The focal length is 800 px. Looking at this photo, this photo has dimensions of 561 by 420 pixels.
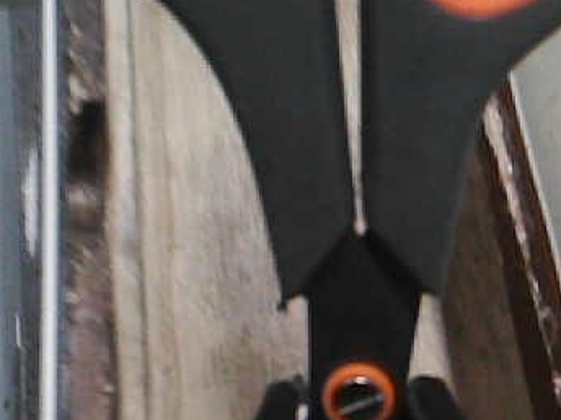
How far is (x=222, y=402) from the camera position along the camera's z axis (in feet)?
0.826

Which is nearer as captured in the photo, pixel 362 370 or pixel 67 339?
pixel 362 370

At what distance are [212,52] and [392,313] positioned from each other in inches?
1.41

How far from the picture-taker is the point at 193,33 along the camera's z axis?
0.079m

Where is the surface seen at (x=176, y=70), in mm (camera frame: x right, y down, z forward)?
(-37, -51, 296)

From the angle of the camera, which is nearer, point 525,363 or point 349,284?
point 349,284

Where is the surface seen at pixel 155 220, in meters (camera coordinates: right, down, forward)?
(-0.041, 0.004, 0.270)

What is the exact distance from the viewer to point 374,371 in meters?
0.094

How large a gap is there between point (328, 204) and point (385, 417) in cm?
2.9

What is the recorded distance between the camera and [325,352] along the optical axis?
0.094 m

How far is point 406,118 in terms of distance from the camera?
81mm

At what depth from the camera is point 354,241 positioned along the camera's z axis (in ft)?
0.288

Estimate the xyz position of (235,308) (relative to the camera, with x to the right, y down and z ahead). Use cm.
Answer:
(-1.5, 3.3, 26.4)

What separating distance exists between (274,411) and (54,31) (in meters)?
0.159

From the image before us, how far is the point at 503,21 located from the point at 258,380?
19.6cm

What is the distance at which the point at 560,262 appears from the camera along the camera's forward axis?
0.200 m

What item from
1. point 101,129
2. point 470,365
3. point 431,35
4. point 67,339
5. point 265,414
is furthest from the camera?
point 470,365

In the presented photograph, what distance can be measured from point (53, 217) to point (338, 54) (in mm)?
142

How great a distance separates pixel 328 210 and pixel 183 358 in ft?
0.586

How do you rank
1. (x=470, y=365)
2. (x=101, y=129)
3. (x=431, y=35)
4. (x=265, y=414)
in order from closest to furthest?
(x=431, y=35) < (x=265, y=414) < (x=101, y=129) < (x=470, y=365)

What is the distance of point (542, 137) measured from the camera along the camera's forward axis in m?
0.208

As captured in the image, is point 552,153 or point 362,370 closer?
point 362,370

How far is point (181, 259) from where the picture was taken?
0.266 metres
